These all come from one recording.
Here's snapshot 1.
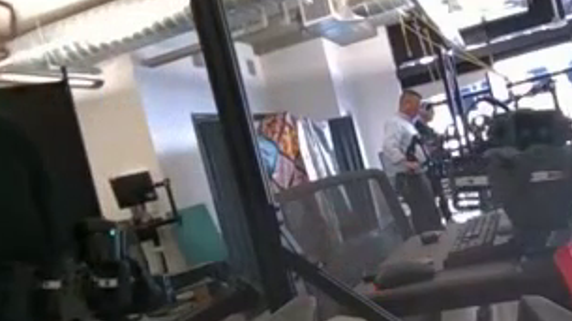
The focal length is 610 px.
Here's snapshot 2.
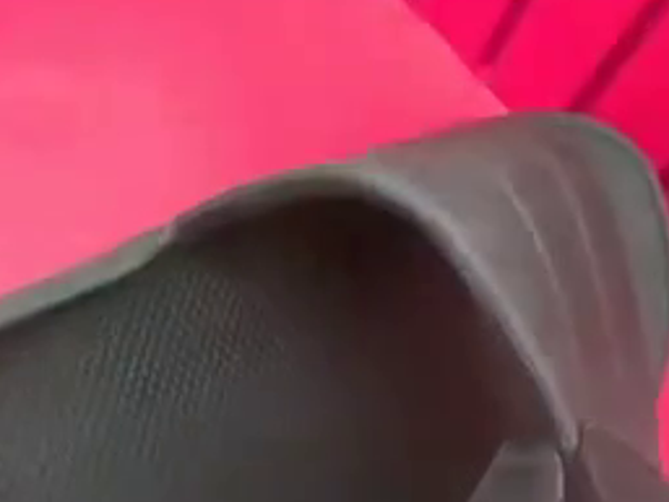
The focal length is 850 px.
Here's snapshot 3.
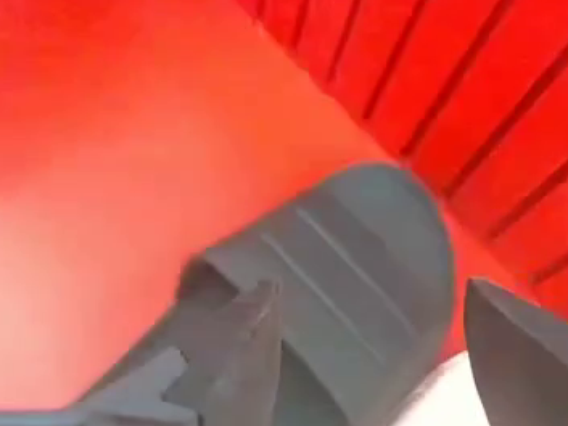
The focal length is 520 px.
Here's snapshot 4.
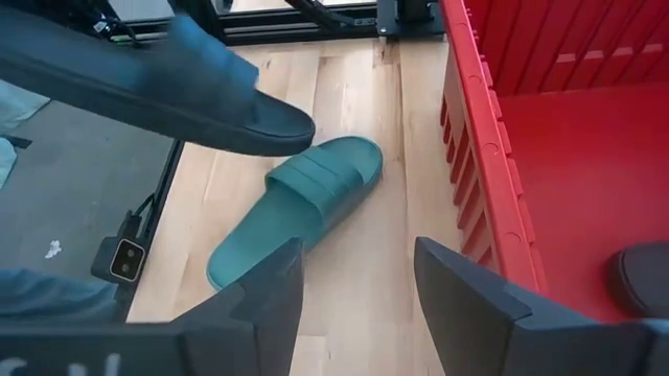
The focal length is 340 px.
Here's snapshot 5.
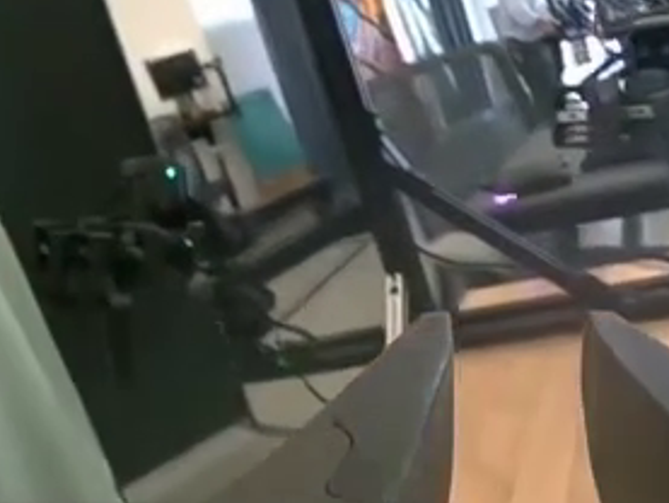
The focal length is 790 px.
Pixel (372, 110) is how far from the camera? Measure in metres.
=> 0.85 meters
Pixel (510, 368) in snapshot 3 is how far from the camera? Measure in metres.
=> 0.08 meters
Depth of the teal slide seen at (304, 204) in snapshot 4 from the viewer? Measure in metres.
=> 0.40 meters
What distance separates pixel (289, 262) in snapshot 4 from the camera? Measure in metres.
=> 0.08 meters
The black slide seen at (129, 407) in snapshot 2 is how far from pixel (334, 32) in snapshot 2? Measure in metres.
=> 0.14 meters
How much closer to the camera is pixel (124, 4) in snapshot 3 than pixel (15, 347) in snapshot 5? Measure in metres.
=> 1.99 meters
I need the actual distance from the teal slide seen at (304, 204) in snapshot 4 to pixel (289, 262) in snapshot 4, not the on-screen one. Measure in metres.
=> 0.32 meters
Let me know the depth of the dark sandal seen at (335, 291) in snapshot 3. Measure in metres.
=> 0.20 meters
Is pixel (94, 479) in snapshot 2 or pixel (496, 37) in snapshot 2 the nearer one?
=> pixel (94, 479) in snapshot 2
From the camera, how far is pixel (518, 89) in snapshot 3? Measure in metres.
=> 0.20 meters
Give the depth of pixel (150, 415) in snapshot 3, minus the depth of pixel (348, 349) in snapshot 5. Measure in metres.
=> -0.95 meters
